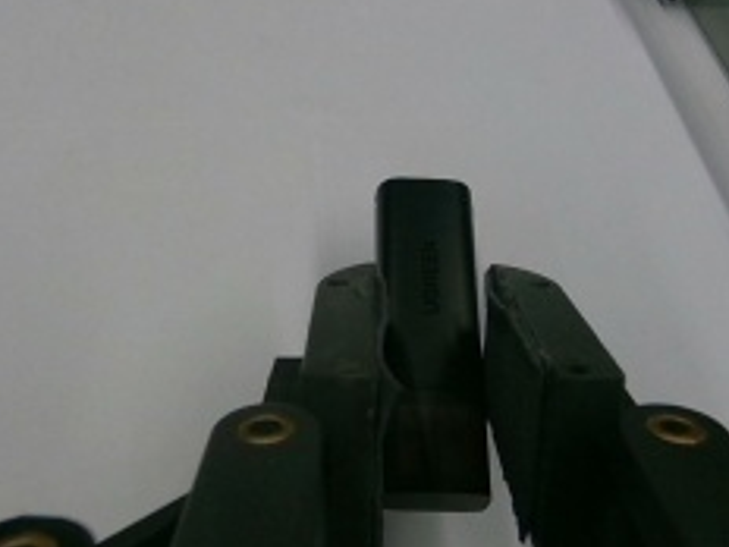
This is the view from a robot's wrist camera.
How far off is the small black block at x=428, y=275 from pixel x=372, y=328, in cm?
Estimated: 1.9cm.

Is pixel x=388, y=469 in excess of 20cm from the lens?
nope

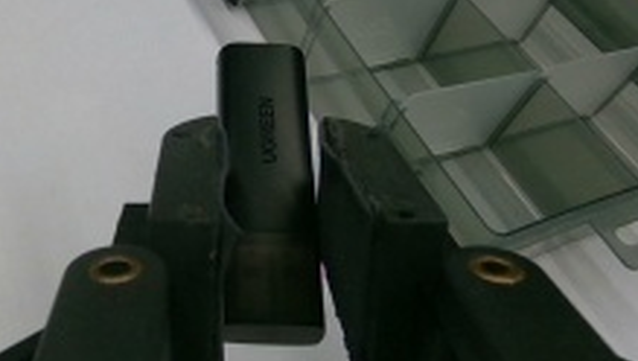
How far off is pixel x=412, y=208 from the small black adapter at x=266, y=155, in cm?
Estimated: 2.7cm.

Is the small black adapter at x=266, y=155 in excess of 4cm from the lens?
yep

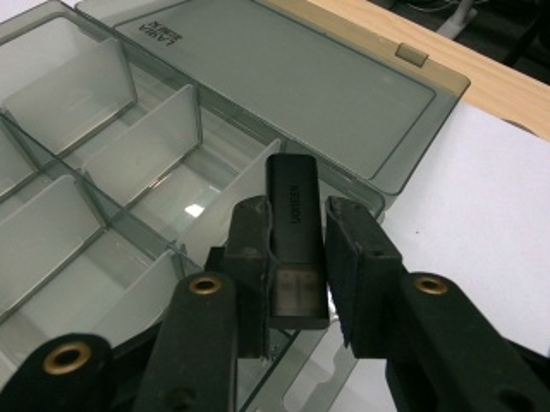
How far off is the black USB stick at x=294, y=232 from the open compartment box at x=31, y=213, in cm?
Estimated: 9.5cm.

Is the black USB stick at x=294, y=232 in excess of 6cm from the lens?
yep

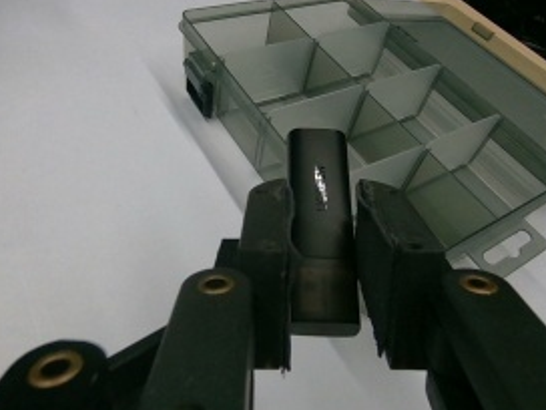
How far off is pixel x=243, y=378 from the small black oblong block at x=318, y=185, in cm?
Estimated: 5.5cm.

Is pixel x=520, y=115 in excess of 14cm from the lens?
yep

